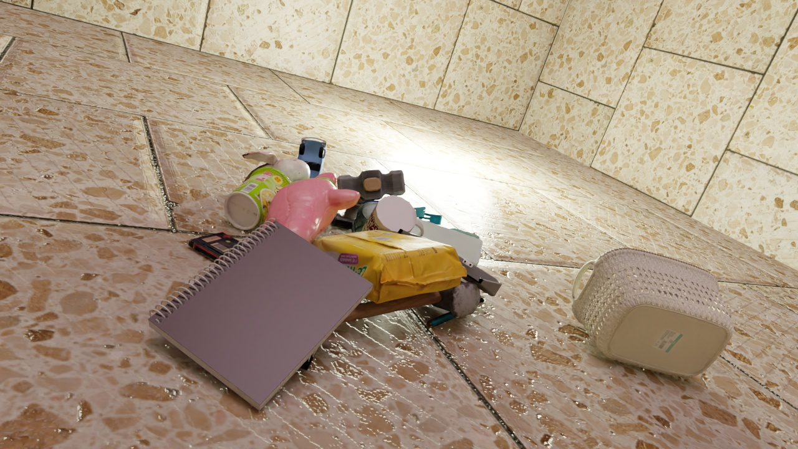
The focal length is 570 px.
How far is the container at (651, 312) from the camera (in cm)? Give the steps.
Edge pixels: (572, 313), (728, 313)
True span ≈ 26.9 cm
Span in the image = 728 − 572 = 156 px
Depth = focal length × true span / span in the image = 570 × 26.9 / 156 = 98.3 cm
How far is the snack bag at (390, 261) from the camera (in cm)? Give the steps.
Edge pixels: (314, 242), (466, 274)
True span ≈ 23.5 cm
Span in the image = √((466 − 314)² + (274 − 242)²) = 155 px
Depth = focal length × true span / span in the image = 570 × 23.5 / 155 = 86.4 cm
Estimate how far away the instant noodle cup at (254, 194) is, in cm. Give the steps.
Edge pixels: (274, 168), (234, 226)
True span ≈ 12.8 cm
Span in the image = √((274 − 234)² + (226 − 168)²) = 70 px
Depth = focal length × true span / span in the image = 570 × 12.8 / 70 = 104.2 cm
